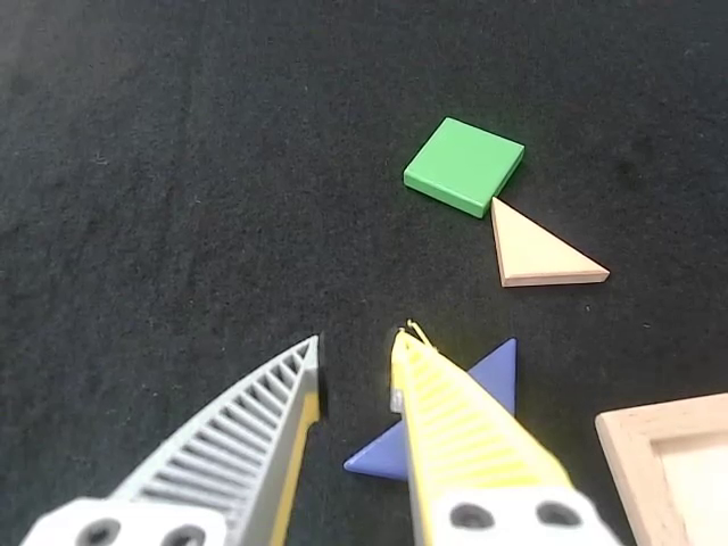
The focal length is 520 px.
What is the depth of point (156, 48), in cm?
27.1
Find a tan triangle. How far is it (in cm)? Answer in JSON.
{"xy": [535, 258], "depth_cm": 17.9}
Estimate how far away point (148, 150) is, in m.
0.234
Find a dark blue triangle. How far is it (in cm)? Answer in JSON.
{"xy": [382, 460], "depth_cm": 15.3}
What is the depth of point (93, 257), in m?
0.208
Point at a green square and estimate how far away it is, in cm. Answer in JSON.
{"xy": [466, 164], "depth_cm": 20.2}
